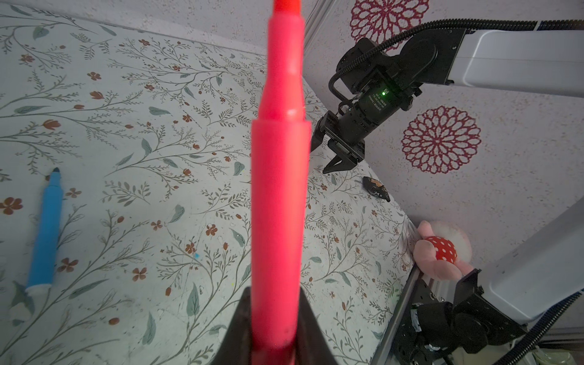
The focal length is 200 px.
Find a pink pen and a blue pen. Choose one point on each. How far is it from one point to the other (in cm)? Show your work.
Pink pen: at (280, 189), depth ≈ 5.4 cm
Blue pen: at (45, 234), depth ≈ 19.6 cm
Offset in the image plane ≈ 22.6 cm
Depth offset = 19.6 - 5.4 = 14.2 cm
Distance = √(offset in the image plane² + depth offset²) = √(22.6² + 14.2²) = 26.7 cm
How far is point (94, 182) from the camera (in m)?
0.25
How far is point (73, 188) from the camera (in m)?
0.23
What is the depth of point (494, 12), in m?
0.44
